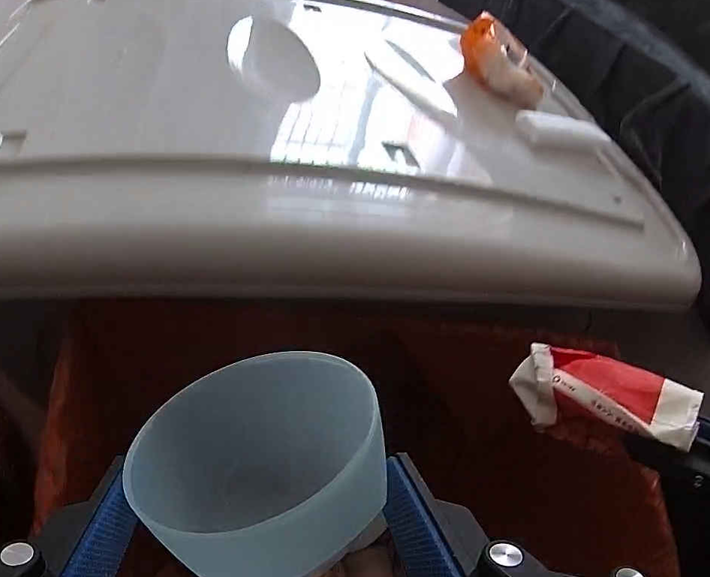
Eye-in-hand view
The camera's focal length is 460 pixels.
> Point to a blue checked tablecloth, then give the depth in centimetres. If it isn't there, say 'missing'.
missing
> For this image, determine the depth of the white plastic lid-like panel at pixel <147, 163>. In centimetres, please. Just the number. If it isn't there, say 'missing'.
20.4
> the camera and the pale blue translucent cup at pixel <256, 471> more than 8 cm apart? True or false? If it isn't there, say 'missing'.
True
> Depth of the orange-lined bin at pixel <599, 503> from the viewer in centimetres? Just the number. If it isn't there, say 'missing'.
27.5
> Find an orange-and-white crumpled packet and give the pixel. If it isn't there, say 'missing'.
<497, 54>
